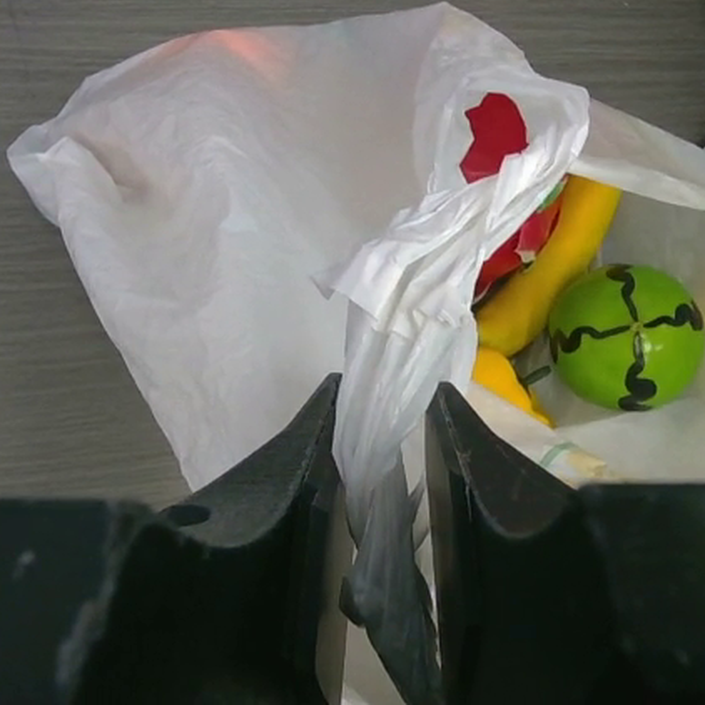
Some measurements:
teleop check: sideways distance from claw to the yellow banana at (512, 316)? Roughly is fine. 7 centimetres to the right
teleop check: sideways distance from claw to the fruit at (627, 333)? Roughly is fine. 12 centimetres to the right
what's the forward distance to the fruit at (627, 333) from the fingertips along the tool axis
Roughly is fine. about 12 centimetres
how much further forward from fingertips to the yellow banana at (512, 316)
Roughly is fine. about 15 centimetres
